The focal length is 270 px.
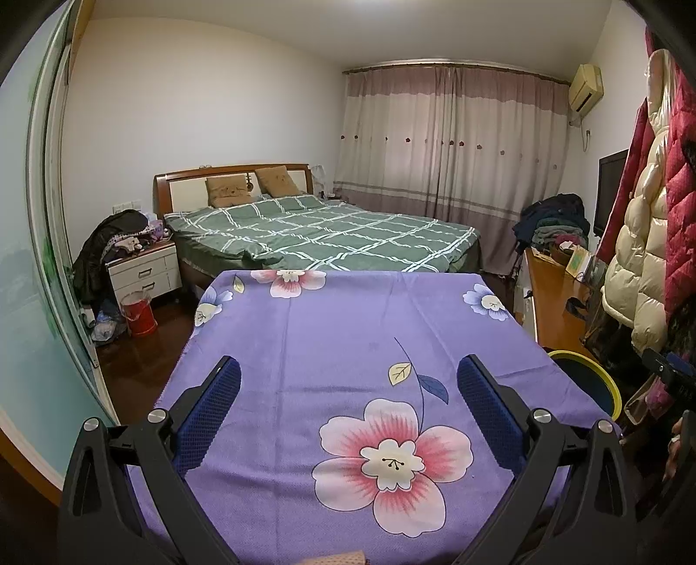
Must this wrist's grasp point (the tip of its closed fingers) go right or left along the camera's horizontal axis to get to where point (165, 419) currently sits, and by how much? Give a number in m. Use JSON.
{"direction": "left", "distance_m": 0.055}

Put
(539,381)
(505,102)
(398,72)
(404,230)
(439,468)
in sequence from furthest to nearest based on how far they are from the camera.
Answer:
1. (398,72)
2. (505,102)
3. (404,230)
4. (539,381)
5. (439,468)

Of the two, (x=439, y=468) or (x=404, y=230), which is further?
(x=404, y=230)

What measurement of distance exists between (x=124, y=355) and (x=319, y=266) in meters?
1.407

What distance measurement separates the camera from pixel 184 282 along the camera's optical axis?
1.825 meters

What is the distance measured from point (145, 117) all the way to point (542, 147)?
392.3cm

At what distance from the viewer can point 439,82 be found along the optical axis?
7.914 feet

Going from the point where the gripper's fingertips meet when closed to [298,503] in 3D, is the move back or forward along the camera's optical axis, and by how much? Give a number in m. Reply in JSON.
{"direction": "forward", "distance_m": 0.049}

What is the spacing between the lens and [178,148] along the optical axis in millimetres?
1787

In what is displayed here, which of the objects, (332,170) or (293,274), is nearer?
(293,274)

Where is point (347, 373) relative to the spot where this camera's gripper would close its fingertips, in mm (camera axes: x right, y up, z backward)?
(4, -84, -218)

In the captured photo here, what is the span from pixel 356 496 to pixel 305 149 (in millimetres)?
3432

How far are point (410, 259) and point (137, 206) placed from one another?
7.008 feet

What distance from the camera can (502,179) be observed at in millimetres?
2454

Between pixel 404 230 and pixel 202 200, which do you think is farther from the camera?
pixel 202 200

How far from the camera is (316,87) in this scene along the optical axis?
9.053 feet

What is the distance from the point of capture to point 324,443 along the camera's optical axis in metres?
0.246

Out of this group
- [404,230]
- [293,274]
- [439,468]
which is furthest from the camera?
[404,230]

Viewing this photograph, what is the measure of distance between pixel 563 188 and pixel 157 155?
4.084m

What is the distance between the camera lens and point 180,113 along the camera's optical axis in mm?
1652

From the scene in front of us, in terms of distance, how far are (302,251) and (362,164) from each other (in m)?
2.531

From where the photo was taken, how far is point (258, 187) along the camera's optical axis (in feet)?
8.298

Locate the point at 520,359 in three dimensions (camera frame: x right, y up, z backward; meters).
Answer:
(0.294, -0.123, -0.369)

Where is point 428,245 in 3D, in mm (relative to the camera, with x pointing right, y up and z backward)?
(502, 246, -1557)

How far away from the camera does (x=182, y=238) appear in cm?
167.4

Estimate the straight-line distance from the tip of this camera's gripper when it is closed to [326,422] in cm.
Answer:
18.5

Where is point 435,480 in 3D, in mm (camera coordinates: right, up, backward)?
(89, -192, -202)
